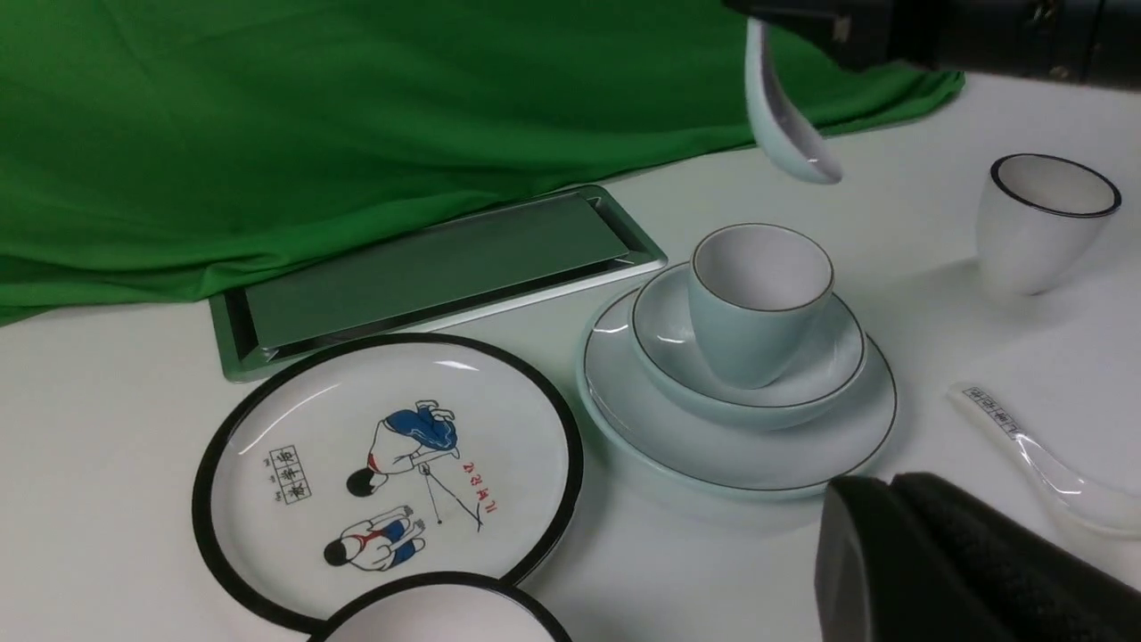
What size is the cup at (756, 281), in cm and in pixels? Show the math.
Real size ≈ 8.4 cm
Endpoints: (707, 362), (790, 229)
Size in pixels = √((790 - 707)² + (362 - 229)²) = 157 px
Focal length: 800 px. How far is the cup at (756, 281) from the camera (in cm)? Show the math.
Depth = focal length · real size / size in pixels = 800 · 8.4 / 157 = 42.8 cm
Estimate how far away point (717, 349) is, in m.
0.429
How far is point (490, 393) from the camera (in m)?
0.453
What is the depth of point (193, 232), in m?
0.529
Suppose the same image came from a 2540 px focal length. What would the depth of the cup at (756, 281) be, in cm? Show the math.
Depth = focal length · real size / size in pixels = 2540 · 8.4 / 157 = 135.9 cm
